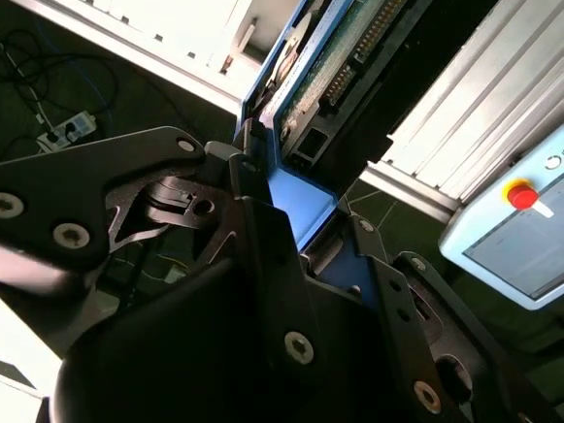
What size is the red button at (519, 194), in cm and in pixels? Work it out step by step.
Physical size ≈ 3.0 cm
Opposite edges: (512, 188), (532, 205)
Size in pixels = √((532 − 512)² + (205 − 188)²) = 26 px
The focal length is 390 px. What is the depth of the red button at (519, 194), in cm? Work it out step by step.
Distance from the camera = focal length × physical size ÷ size in pixels = 390 × 3.0 ÷ 26 = 45.0 cm
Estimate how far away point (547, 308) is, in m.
1.80
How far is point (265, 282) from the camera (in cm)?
7.6
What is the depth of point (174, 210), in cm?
11.0
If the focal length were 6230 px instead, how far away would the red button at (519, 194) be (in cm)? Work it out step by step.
Distance from the camera = focal length × physical size ÷ size in pixels = 6230 × 3.0 ÷ 26 = 718.8 cm
